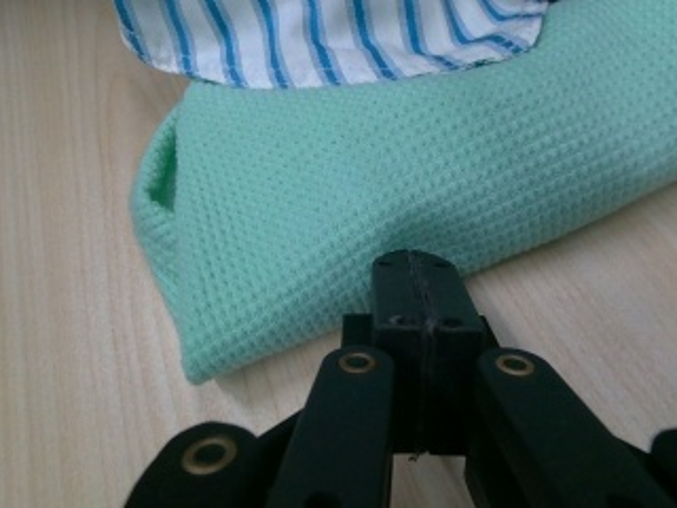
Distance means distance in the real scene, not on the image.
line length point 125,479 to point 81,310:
5.0 centimeters
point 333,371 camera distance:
6.7 centimeters
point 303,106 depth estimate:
11.6 centimeters
